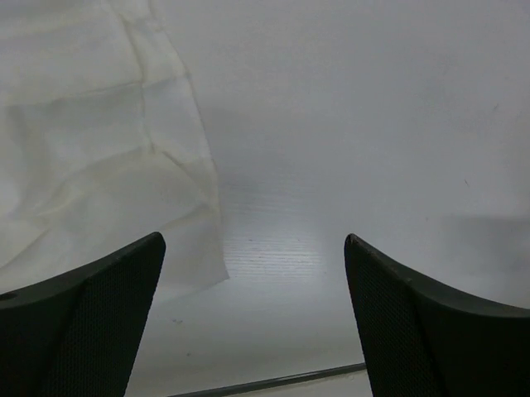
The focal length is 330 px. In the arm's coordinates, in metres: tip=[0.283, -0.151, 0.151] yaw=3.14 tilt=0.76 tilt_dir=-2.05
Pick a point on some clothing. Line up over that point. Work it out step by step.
Clothing: at (91, 157)
Spot straight below the gripper: (191, 186)
Gap right in the picture: about -0.074 m
Gap up in the picture: about 0.027 m
Picture right, in the arm's axes = (cos(yaw), sin(yaw)) = (cos(3.14), sin(3.14)) = (-1.000, 0.002)
Picture up, in the arm's axes = (-sin(yaw), cos(yaw)) = (-0.002, -1.000)
Move = gap right * picture right + gap up * picture up = -0.074 * (-1.000, 0.002) + 0.027 * (-0.002, -1.000) = (0.074, -0.027) m
Target = tip + move = (0.283, -0.151) + (0.074, -0.027) = (0.357, -0.178) m
Length of the move = sqrt(0.074^2 + (-0.027)^2) = 0.079 m
Lined up to begin with (within 0.02 m)? 0.079 >= 0.02, so no
